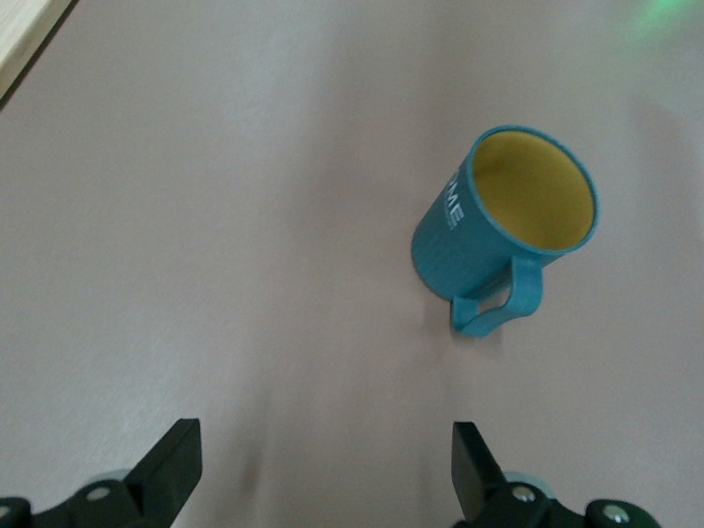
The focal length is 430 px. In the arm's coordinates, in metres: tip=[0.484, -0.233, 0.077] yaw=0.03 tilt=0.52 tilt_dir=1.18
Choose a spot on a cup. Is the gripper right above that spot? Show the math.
Cup: pixel (501, 235)
Where the gripper would land: (304, 433)
Offset right in the image ≈ 0.088 m
Offset up in the image ≈ 0.090 m
Image right, in the arm's axes = (cos(yaw), sin(yaw)) = (cos(0.03), sin(0.03)) = (1.000, 0.030)
Image up, in the arm's axes = (-sin(yaw), cos(yaw)) = (-0.030, 1.000)
Move = offset right * image right + offset up * image up = 0.088 * (1.000, 0.030) + 0.090 * (-0.030, 1.000) = (0.085, 0.093) m
Target = tip + move = (0.484, -0.233) + (0.085, 0.093) = (0.569, -0.140) m
Length of the move = sqrt(0.085^2 + 0.093^2) = 0.126 m
Lined up (within 0.02 m)? 0.126 >= 0.02, so no
